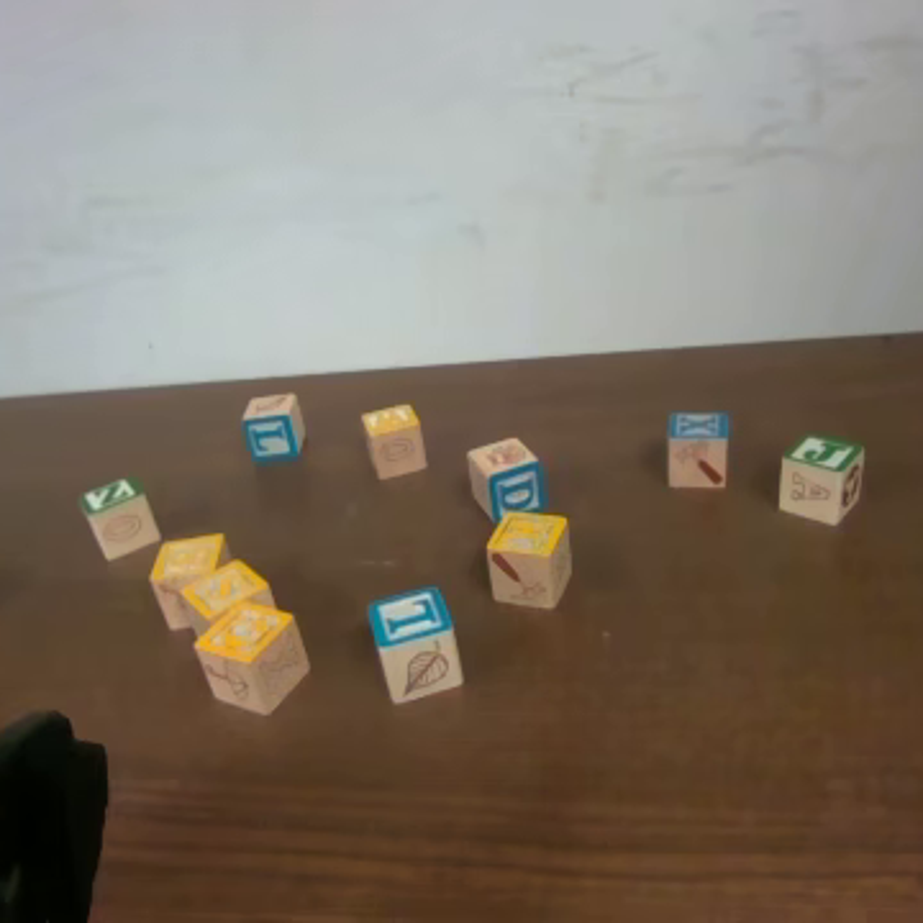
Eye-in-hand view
With the photo rotated by one half turn, is the block at pixel (x=414, y=639) to the left or right of the cube at pixel (x=824, y=460)?
(1) left (2) right
2
Drawing a vertical line through the block at pixel (x=414, y=639), how many of the cube at pixel (x=824, y=460) and the block at pixel (x=414, y=639) lie strictly to its left in the picture: none or one?
(1) one (2) none
2
Which is safer from a crop that removes the bottom part of the photo, the block at pixel (x=414, y=639) or the cube at pixel (x=824, y=460)?
(1) the block (2) the cube
2
